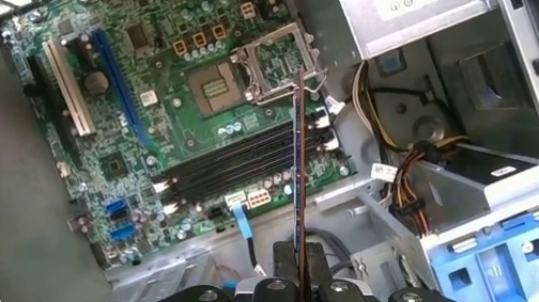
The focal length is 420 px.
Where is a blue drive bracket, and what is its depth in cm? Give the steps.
Pixel: (528, 254)
Edge pixels: (497, 225), (526, 301)
Size in the image = √((526 - 497)² + (301 - 225)²) = 81 px
Real size ≈ 4.3 cm
Depth = focal length × real size / size in the image = 420 × 4.3 / 81 = 22.3 cm
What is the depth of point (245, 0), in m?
0.372
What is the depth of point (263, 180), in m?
0.378
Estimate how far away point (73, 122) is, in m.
0.372
